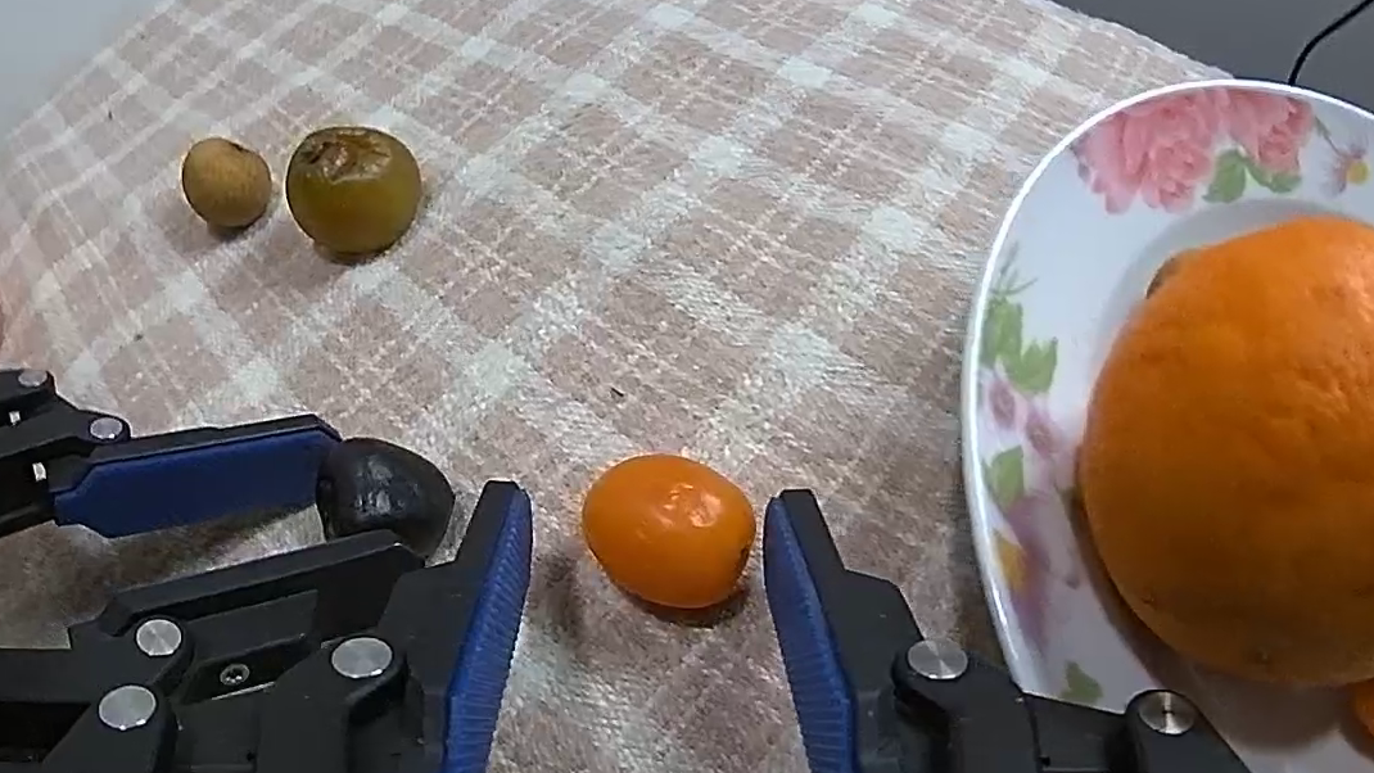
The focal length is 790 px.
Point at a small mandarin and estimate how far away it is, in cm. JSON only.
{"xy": [669, 548], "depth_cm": 11.9}
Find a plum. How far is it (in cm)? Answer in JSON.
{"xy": [387, 488], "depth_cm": 13.3}
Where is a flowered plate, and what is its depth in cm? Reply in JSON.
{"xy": [1264, 129], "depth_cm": 13.6}
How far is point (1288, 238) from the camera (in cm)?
7.3
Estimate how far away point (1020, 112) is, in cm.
18.9
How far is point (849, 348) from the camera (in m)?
0.156
